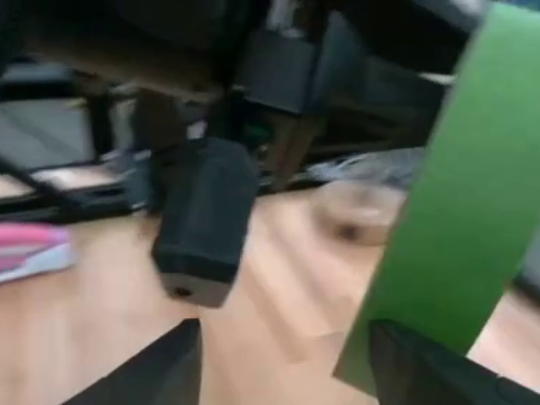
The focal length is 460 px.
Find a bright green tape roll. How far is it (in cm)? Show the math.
Position in the image: (506, 134)
Opposite edges: (418, 183), (535, 231)
Span in pixels = √((535 − 418)² + (231 − 183)²) = 126 px
Real span ≈ 2.5 cm
Depth = focal length × real span ÷ span in pixels = 460 × 2.5 ÷ 126 = 9.1 cm
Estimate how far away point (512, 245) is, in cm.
9.3
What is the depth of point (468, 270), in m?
0.096
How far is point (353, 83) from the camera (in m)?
0.133
